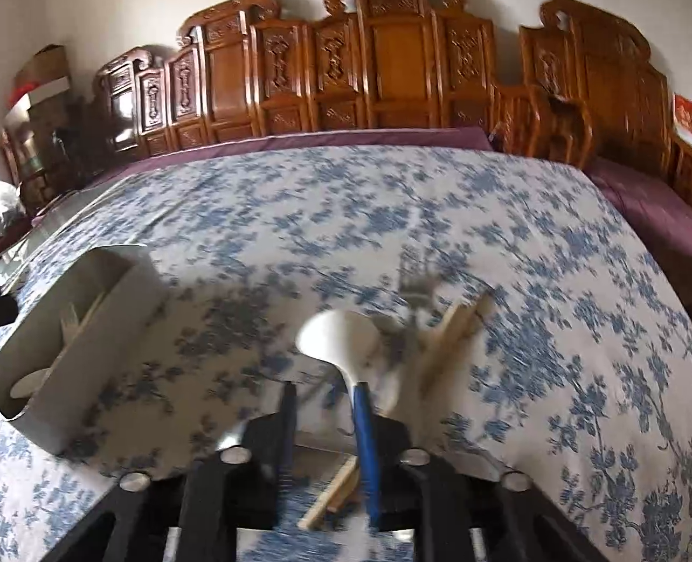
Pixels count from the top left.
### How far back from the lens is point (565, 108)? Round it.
Roughly 23 inches.

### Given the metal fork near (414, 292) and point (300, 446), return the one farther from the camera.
The metal fork near (414, 292) is further.

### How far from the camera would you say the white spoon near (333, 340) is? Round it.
The white spoon near (333, 340) sits about 8 inches away.

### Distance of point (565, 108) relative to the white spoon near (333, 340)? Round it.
The distance is about 32 inches.

